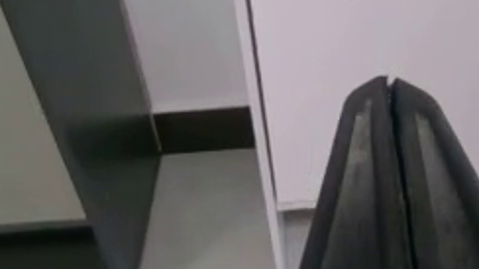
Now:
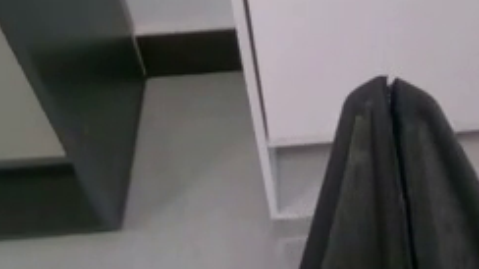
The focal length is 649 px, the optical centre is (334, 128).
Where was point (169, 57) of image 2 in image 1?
[184, 135]
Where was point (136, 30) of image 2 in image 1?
[154, 108]
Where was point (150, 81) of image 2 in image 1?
[165, 157]
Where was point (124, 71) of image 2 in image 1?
[141, 148]
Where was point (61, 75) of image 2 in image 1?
[86, 142]
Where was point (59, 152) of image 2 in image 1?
[80, 214]
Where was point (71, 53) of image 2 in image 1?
[95, 123]
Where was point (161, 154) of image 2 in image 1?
[174, 224]
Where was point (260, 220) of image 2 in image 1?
out of view
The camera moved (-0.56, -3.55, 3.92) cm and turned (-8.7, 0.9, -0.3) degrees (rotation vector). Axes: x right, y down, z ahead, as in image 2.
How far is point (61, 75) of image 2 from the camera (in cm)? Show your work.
Match in image 1: (86, 142)
Lens distortion: small
Corrected for the turn = (86, 142) rotated by (8.7, -0.9, 0.3) degrees = (72, 41)
Shift in y = 41 - 75 = -34 px
Pixels from centre = 41 - 128 = -87 px
Depth = (focal length · move down - pixels from centre · move ahead) / shift = (649 · (-3.55) - (-87) · 3.92) / (-34) = (-2303.95 - (-341.04)) / (-34) = -1962.91 / (-34) = 57.7 cm
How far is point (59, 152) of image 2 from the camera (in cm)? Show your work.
Match in image 1: (80, 214)
Lens distortion: small
Corrected for the turn = (80, 214) rotated by (8.7, -0.9, 0.3) degrees = (70, 114)
Shift in y = 114 - 152 = -38 px
Pixels from centre = 114 - 128 = -14 px
Depth = (focal length · move down - pixels from centre · move ahead) / shift = (649 · (-3.55) - (-14) · 3.92) / (-38) = (-2303.95 - (-54.88)) / (-38) = -2249.07 / (-38) = 59.2 cm
